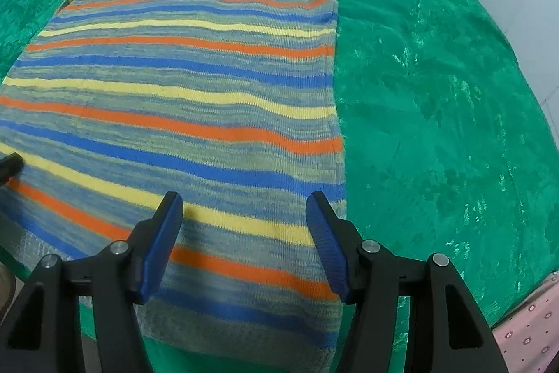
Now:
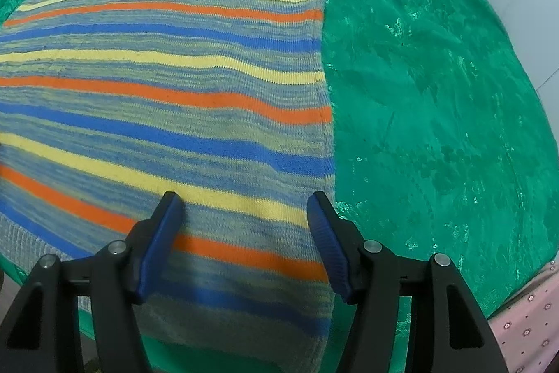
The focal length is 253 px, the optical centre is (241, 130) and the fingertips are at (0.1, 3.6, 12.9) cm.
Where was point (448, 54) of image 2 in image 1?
[453, 79]
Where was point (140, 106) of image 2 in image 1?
[168, 139]
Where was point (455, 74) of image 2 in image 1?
[459, 98]
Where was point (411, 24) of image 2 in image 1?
[417, 52]
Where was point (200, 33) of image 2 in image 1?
[221, 70]
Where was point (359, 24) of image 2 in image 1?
[368, 56]
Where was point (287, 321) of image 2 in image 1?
[300, 334]
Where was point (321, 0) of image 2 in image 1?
[333, 35]
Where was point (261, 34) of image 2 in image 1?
[277, 71]
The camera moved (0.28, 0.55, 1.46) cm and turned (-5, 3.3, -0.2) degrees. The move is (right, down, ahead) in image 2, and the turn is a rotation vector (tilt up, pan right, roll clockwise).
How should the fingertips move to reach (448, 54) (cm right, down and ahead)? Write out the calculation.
In image 1: (453, 79)
Lens distortion: significant, but it mostly cancels in the depth
Without the rotation = (453, 79) rotated by (5, -3.3, 0.2) degrees = (434, 59)
Shift in x = 434 - 448 = -14 px
Pixels from centre = 434 - 241 = 193 px
Depth = (focal length * move right - pixels from centre * move ahead) / shift = (253 * 0.28 - 193 * 1.46) / (-14) = (70.84 - 281.78) / (-14) = -210.94 / (-14) = 15.1 cm
Right of the camera ≈ 17.3 cm
Down from the camera ≈ -6.4 cm
Offset = (right, down, depth) - fingertips = (17.3, -6.4, 15.1) - (0.1, 3.6, 12.9) = (17.2, -10.0, 2.2) cm
Between the fingers? no
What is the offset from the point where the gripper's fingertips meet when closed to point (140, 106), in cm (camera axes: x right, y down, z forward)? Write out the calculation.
In image 1: (168, 139)
Lens distortion: too large to triangulate
Depth by eye ≈ 13.8 cm
Right of the camera ≈ -5.9 cm
Down from the camera ≈ -1.4 cm
Offset = (right, down, depth) - fingertips = (-5.9, -1.4, 13.8) - (0.1, 3.6, 12.9) = (-6.0, -5.0, 0.9) cm
Between the fingers? no
